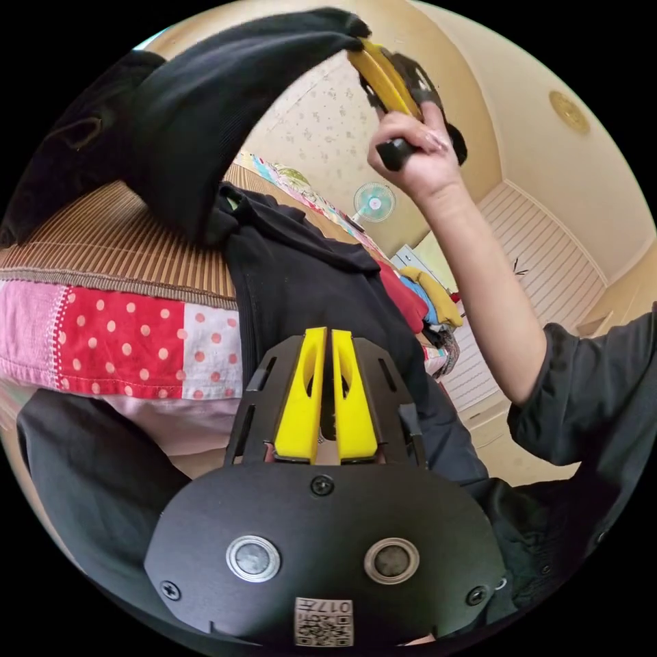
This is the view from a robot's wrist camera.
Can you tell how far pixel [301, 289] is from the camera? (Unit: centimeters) 33.9 centimeters
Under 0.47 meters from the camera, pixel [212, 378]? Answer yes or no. yes
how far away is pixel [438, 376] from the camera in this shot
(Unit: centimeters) 125.7 centimeters
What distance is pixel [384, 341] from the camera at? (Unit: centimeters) 49.0 centimeters
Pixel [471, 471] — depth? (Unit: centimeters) 35.2 centimeters
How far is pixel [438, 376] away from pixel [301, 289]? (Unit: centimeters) 128.8 centimeters
